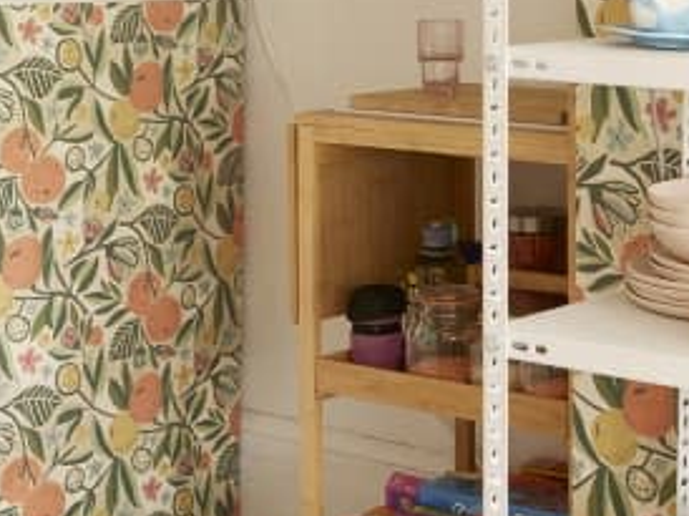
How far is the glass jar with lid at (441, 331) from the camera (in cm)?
309.8
